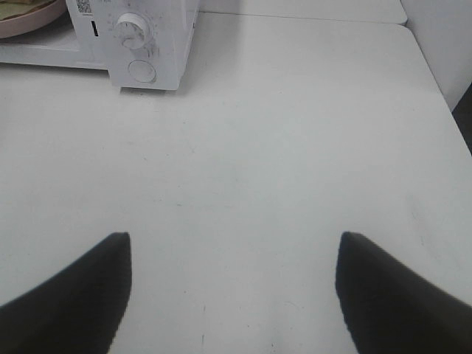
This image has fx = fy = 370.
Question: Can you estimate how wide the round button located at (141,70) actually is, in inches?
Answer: It's about 1.4 in across.

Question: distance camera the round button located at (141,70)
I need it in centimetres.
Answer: Its depth is about 49.4 cm.

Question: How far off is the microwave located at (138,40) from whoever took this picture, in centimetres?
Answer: The camera is 44.0 cm from the microwave located at (138,40).

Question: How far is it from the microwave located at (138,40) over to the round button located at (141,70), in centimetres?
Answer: 5.9 cm

